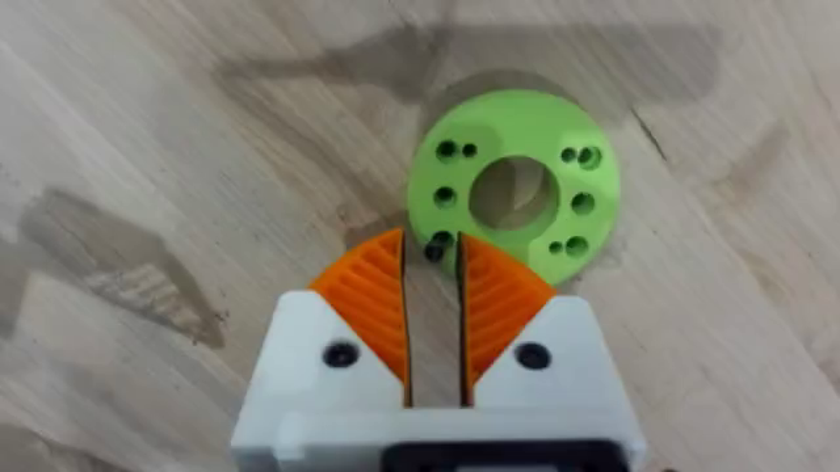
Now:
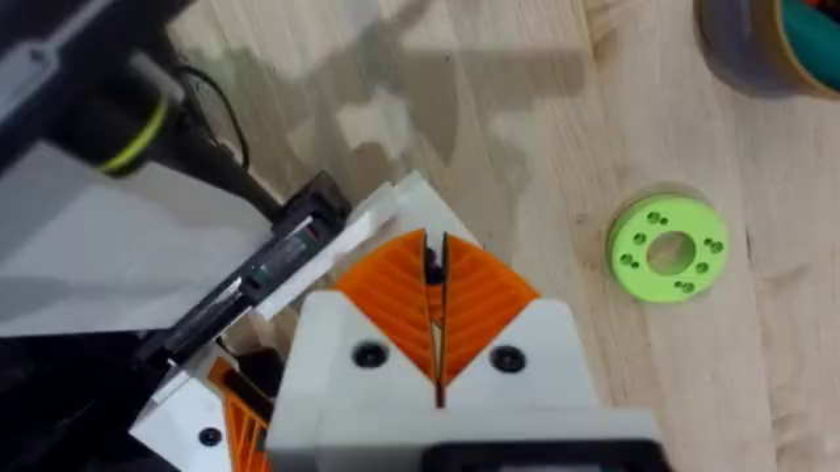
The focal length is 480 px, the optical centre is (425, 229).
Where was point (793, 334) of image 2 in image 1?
[811, 254]
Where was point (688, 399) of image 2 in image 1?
[679, 416]
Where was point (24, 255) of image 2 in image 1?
out of view
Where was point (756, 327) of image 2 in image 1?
[737, 265]
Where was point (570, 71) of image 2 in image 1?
out of view
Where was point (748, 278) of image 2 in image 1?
[680, 192]
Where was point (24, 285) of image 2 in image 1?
out of view
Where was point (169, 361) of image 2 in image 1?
out of view
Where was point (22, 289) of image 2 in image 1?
out of view
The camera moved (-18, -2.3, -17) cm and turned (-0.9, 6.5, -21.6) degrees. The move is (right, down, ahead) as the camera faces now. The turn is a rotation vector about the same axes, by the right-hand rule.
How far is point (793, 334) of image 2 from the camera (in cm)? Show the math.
In image 1: (811, 254)
Lens distortion: small
Without the rotation = (811, 254) rotated by (0.9, -6.5, 21.6) degrees = (698, 365)
Shift in x = 698 - 793 = -95 px
Pixels from centre = 698 - 425 = 273 px
Depth = (focal length · move right - pixels from centre · move ahead) / shift = (480 · (-18) - 273 · (-17)) / (-95) = (-8640 - (-4641)) / (-95) = -3999 / (-95) = 42.1 cm
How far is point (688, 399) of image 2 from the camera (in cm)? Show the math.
In image 1: (679, 416)
Lens distortion: small
Without the rotation = (679, 416) rotated by (0.9, -6.5, 21.6) degrees = (533, 466)
Shift in x = 533 - 688 = -155 px
Pixels from centre = 533 - 425 = 108 px
Depth = (focal length · move right - pixels from centre · move ahead) / shift = (480 · (-18) - 108 · (-17)) / (-155) = (-8640 - (-1836)) / (-155) = -6804 / (-155) = 43.9 cm
